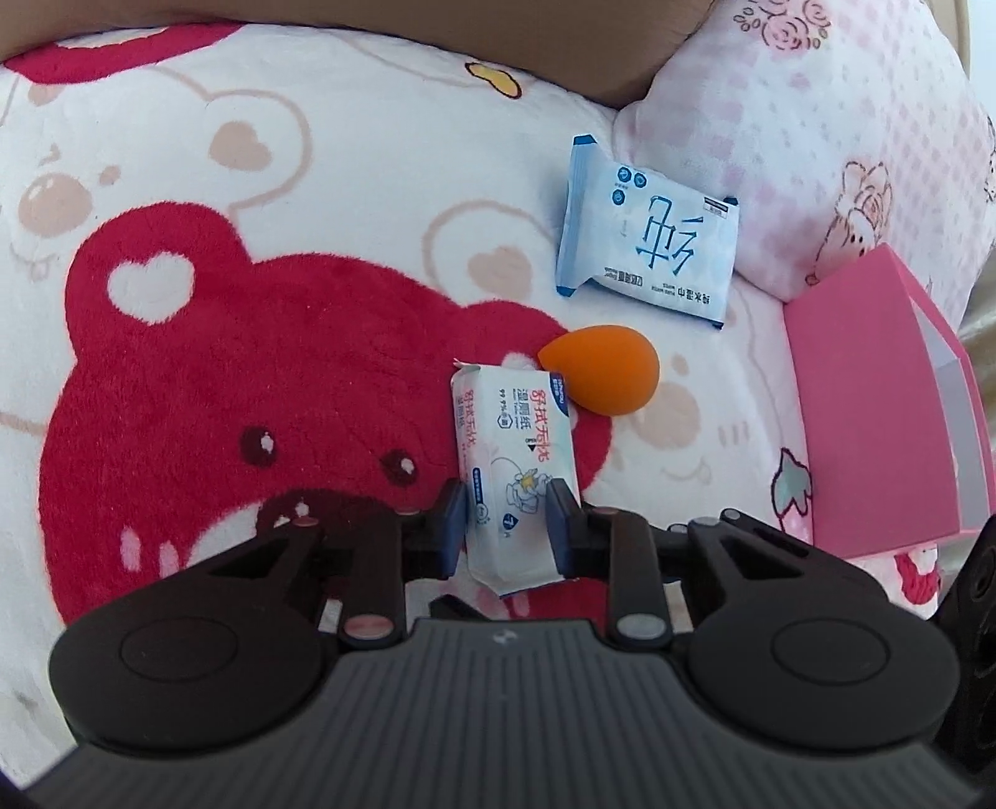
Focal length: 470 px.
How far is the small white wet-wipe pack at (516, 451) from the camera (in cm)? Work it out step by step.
Actual span ~ 7.9 cm
Edges: (508, 368), (529, 587)
Span in pixels = sqrt((529 - 508)**2 + (587 - 368)**2) = 220 px
Distance = focal length * actual span / span in pixels = 470 * 7.9 / 220 = 16.9 cm
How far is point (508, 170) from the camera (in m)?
0.23
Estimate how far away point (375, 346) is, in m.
0.17
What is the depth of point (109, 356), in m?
0.12
